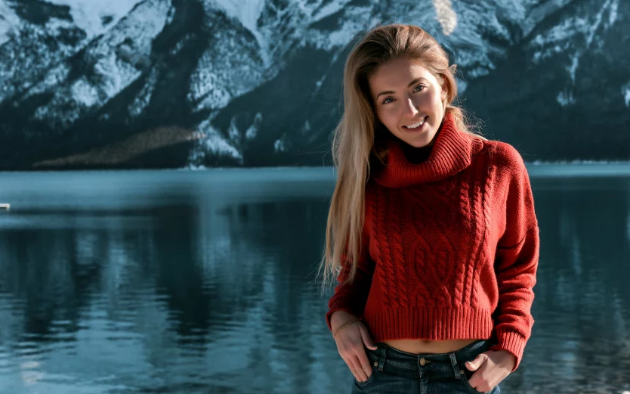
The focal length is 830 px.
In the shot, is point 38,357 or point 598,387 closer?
point 598,387

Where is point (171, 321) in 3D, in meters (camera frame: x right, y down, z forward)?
(-6.05, 5.27, 35.92)

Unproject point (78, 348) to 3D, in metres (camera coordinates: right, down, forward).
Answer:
(-8.67, 5.57, 31.64)

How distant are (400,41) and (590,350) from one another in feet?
83.3

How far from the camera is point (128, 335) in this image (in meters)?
33.6

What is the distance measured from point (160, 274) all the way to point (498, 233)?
48567 mm

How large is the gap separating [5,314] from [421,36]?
3983 cm

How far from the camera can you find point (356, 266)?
412cm

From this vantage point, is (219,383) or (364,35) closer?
(364,35)

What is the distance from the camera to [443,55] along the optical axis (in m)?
3.98

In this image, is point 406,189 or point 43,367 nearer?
point 406,189

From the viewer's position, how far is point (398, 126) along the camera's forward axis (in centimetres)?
390

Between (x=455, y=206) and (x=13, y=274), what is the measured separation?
54436 mm

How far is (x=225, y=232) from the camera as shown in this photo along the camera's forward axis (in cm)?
7697

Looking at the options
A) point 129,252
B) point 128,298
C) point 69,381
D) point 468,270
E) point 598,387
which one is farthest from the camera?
point 129,252

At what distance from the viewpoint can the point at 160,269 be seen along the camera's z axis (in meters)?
53.5

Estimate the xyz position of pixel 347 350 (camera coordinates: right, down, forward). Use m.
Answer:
(0.16, 0.72, 3.91)

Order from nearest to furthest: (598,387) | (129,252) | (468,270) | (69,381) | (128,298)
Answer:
(468,270) → (598,387) → (69,381) → (128,298) → (129,252)

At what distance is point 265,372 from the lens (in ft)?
86.8

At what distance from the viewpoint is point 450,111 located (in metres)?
4.05

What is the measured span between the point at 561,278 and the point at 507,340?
139 ft

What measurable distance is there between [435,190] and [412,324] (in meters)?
0.62

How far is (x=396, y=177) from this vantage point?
3.88 meters
